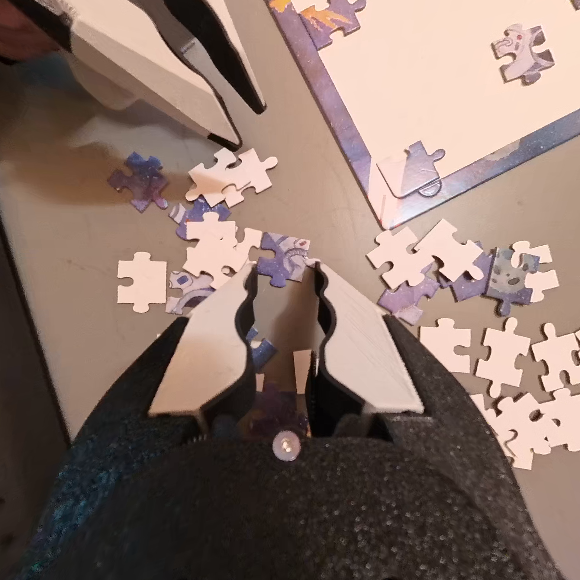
> how far away is the spot at pixel (342,288) from the camera in this shot
(Unit: cm) Roughly is fine.
11 cm
> Let me know the depth of the spot at pixel (127,53). (Unit: cm) Roughly is fine.
9 cm
> Can you measure the spot at pixel (482,300) to the spot at pixel (342,288) (cm)? Roughly is fine.
11 cm
> If I'm looking through this camera, how far away is the spot at pixel (17,133) (cm)? Roughly is fine.
16 cm
> camera to the spot at pixel (482,300) distance pls
(Unit: cm) Roughly is fine.
16 cm
> The spot at pixel (17,133) is how far from the spot at pixel (496,376) (cm)? Roughly is fine.
35 cm
> Depth estimate for the spot at pixel (475,279), please. (Unit: cm) Roughly is fine.
15 cm
> 7 cm: is the spot at pixel (496,376) farther than that from the camera?
Yes
